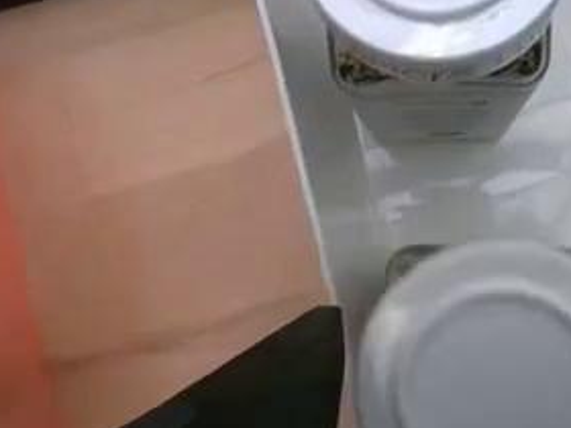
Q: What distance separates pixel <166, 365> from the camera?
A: 22.2 cm
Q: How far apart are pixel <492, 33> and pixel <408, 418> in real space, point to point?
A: 5.8 cm
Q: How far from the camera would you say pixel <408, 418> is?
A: 9.5 cm
